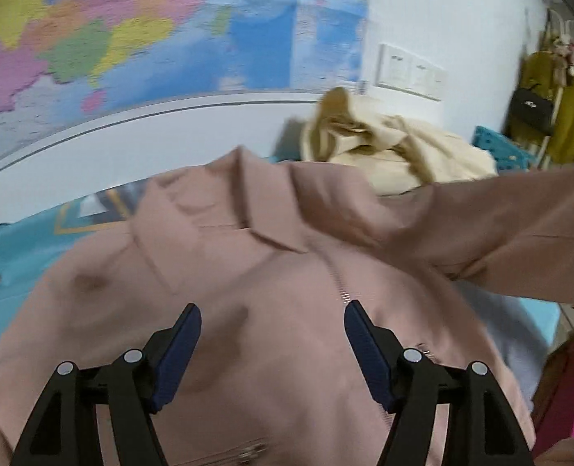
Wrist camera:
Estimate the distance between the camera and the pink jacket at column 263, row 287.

Somewhere near 21.3 cm.

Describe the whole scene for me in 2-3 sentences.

A dusty pink garment with zips is spread out in front of two black gripper fingers, with one sleeve-like part stretching off to the right. Behind it are a bunched cream fabric and a white wall with a colourful map-like picture. Some hanging items are partly visible at the right edge.

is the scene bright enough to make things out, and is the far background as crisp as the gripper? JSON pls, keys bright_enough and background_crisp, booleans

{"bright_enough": true, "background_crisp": false}

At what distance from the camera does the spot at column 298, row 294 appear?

About 21.6 cm from the camera.

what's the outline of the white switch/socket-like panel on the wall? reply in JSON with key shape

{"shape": "rectangular"}

